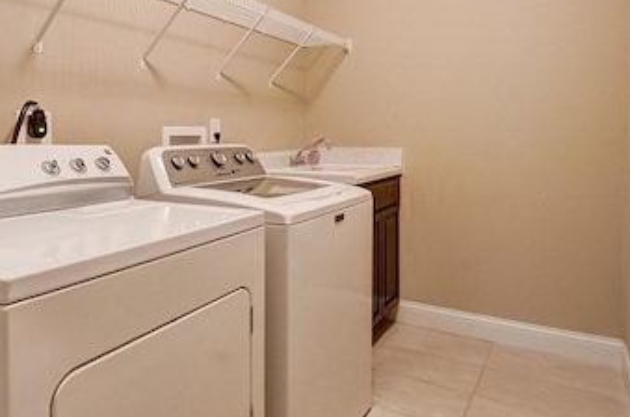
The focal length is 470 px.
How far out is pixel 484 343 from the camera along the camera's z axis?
2.77 metres

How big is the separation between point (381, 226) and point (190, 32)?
140 centimetres

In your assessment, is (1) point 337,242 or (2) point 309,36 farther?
(2) point 309,36

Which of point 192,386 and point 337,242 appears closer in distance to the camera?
point 192,386

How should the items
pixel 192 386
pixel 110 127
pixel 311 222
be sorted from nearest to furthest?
1. pixel 192 386
2. pixel 311 222
3. pixel 110 127

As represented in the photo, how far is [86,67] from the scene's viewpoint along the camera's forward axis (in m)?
1.62

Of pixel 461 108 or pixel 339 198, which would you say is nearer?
pixel 339 198

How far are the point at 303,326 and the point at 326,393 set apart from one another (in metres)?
0.32

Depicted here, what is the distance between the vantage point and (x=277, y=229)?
1366 mm

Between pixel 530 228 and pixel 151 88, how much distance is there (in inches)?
81.2

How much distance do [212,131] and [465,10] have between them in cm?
158

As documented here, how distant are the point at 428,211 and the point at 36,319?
240 centimetres

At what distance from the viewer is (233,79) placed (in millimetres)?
2418

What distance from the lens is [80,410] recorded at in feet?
2.69

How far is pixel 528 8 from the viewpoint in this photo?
2438mm

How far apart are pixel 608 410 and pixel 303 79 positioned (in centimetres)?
232

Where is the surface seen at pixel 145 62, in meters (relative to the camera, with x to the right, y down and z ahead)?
(-0.72, -0.62, 1.87)

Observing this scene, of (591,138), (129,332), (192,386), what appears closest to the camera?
(129,332)

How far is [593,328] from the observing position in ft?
8.47

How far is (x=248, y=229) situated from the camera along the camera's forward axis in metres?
1.22

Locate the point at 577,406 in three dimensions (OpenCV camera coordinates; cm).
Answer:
(107, 79, 218)

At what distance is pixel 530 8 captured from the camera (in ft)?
7.98

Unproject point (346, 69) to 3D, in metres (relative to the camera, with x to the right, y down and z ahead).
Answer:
(0.20, -0.91, 2.95)
